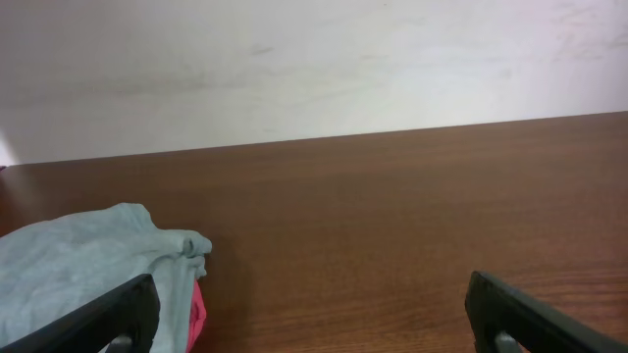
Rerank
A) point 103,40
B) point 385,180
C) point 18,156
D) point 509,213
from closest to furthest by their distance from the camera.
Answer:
1. point 509,213
2. point 385,180
3. point 103,40
4. point 18,156

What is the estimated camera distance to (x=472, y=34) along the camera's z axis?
0.555 m

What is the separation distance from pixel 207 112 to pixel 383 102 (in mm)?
328

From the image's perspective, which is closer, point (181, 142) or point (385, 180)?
point (385, 180)

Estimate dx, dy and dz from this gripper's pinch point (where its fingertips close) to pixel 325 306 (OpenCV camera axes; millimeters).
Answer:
(10, 84, 195)

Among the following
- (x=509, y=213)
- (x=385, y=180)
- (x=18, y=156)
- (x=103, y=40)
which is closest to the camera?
(x=509, y=213)

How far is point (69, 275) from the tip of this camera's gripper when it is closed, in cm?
21.0

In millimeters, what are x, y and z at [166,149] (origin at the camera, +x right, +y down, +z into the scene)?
(-288, -54, 616)

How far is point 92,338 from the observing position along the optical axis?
6.8 centimetres

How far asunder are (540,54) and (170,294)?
69.9 centimetres

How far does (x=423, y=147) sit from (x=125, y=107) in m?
0.540

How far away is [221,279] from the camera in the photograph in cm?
32.6

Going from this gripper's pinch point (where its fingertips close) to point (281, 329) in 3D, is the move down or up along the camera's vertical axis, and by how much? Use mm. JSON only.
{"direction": "down", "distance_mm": 98}

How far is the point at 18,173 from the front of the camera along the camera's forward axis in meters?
0.579

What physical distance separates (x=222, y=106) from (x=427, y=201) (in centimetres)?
39.3

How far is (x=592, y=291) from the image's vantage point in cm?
28.5

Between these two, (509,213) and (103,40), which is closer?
(509,213)

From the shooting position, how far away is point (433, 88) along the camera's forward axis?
23.49 inches

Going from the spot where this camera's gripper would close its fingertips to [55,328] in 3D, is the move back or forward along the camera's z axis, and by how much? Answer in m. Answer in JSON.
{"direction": "back", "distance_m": 0.032}

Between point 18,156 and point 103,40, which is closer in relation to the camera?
point 103,40

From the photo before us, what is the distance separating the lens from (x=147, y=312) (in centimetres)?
8.9

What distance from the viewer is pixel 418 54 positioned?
22.24 inches

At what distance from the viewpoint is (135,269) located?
0.763 ft

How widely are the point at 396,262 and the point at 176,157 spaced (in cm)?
45.0

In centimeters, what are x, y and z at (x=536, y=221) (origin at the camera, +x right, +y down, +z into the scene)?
(26.1, 5.2, 37.2)

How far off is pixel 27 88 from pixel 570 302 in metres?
0.813

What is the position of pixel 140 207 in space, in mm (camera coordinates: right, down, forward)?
(-183, 32, 333)
